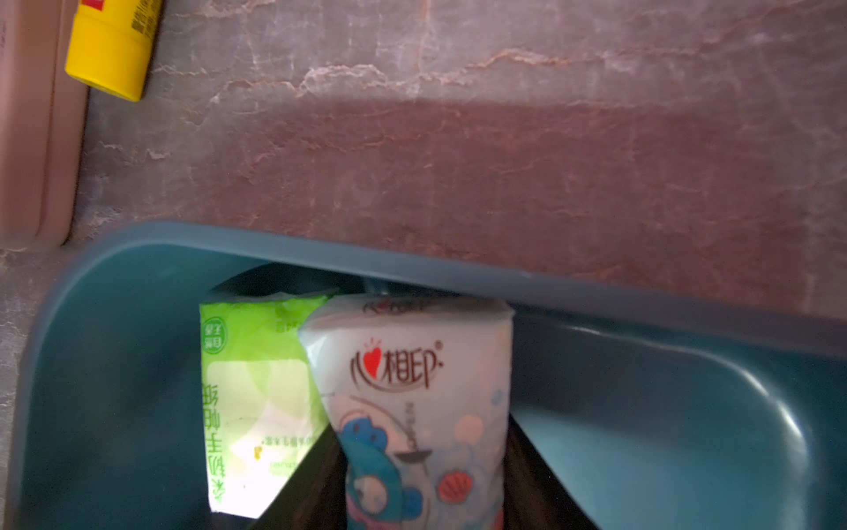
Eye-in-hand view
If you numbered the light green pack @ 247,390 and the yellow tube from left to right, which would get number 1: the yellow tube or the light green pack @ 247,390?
the yellow tube
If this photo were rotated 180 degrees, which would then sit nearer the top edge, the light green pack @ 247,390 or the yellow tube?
the light green pack
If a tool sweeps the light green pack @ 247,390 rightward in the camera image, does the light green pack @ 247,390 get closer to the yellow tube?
no
